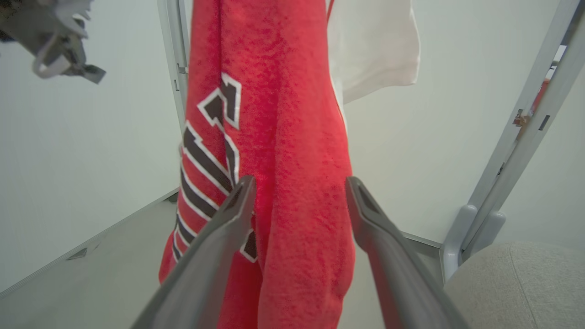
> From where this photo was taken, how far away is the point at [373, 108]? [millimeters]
605 millimeters.
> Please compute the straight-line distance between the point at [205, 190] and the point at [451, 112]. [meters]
0.61 meters.
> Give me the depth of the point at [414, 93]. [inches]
22 inches.
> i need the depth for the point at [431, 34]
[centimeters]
49 centimeters.
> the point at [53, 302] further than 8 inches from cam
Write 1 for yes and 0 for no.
1
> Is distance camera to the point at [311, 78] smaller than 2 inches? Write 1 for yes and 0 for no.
0
